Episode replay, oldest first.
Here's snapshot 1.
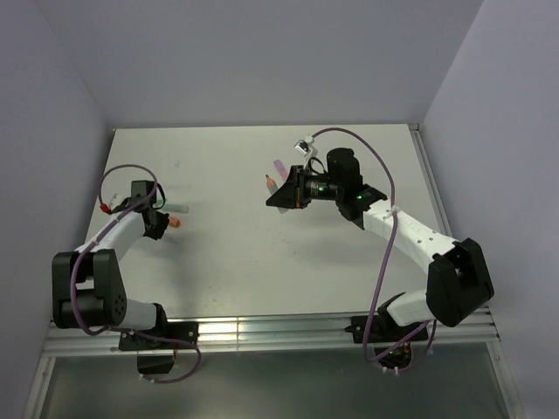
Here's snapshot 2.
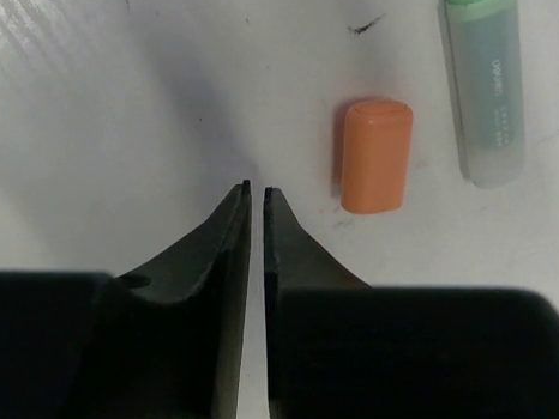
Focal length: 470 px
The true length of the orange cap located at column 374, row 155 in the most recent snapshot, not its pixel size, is 4.1cm.
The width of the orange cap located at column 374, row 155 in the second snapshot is 2.3cm.
